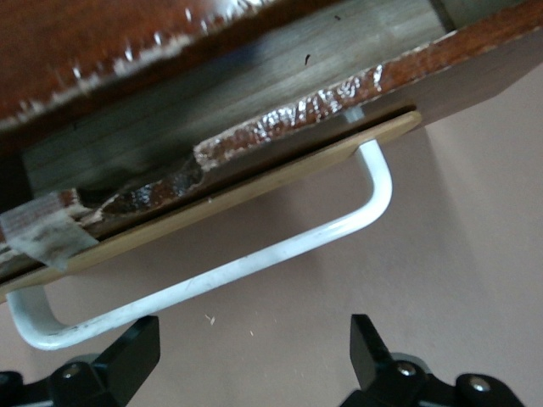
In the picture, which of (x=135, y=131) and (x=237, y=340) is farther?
(x=237, y=340)

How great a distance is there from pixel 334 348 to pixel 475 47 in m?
0.24

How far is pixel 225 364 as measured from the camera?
275mm

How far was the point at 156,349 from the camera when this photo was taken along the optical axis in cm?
15.0

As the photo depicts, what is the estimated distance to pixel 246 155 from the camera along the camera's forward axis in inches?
4.25

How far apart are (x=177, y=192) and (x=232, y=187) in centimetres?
3.1

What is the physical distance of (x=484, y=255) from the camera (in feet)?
0.87

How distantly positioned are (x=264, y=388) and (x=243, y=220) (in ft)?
0.46

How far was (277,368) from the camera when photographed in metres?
0.27

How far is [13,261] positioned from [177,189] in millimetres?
67

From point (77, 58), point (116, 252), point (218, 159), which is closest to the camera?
point (77, 58)

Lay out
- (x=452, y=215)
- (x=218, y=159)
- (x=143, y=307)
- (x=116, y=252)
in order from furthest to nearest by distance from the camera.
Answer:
(x=452, y=215) > (x=116, y=252) > (x=143, y=307) > (x=218, y=159)

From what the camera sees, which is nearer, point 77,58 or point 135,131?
point 77,58

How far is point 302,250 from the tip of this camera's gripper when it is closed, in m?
0.06

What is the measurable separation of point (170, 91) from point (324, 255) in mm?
178

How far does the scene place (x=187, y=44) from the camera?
8.4 cm

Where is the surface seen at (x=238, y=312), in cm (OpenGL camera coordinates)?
(-3.0, -9.0, -27.9)

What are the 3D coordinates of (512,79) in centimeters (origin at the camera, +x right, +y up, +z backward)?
(11.4, 6.1, -15.6)

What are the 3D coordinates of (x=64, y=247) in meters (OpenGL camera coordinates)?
(-0.077, -0.015, -0.119)

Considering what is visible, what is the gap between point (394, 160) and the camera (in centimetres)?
28.3

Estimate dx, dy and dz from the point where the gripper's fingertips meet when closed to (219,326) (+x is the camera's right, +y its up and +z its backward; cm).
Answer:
(-3.6, -4.0, -11.5)

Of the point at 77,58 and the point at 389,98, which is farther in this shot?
the point at 389,98

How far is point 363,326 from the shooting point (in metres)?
0.14

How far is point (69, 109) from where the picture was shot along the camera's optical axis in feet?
0.29

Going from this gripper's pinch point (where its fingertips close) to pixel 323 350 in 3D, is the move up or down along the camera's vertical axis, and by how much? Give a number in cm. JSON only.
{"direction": "down", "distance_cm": 5.5}

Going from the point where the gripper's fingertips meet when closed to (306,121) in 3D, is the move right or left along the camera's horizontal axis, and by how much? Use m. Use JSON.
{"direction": "right", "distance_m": 0.020}

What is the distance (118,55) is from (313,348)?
252 millimetres
